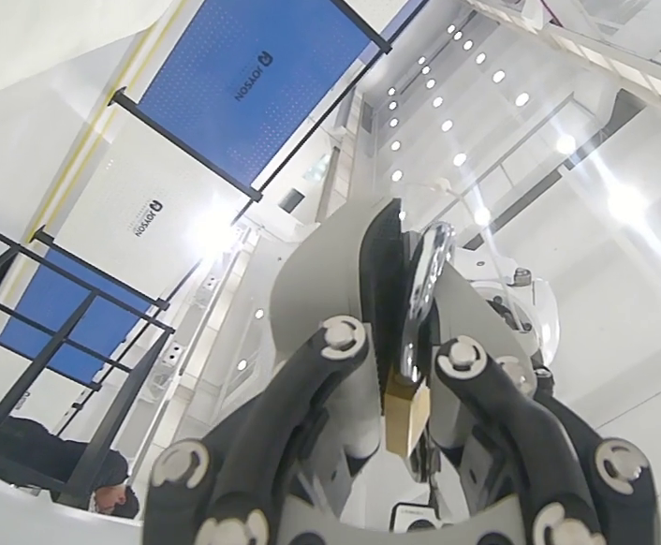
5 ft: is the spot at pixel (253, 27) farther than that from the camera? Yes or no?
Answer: Yes
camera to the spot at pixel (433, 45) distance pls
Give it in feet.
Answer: 36.2 ft
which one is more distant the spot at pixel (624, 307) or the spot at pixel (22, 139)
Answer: The spot at pixel (624, 307)
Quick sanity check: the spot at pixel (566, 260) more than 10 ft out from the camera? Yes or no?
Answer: Yes
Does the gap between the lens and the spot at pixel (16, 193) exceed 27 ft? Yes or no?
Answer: No
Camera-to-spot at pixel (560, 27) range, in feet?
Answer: 26.9 ft
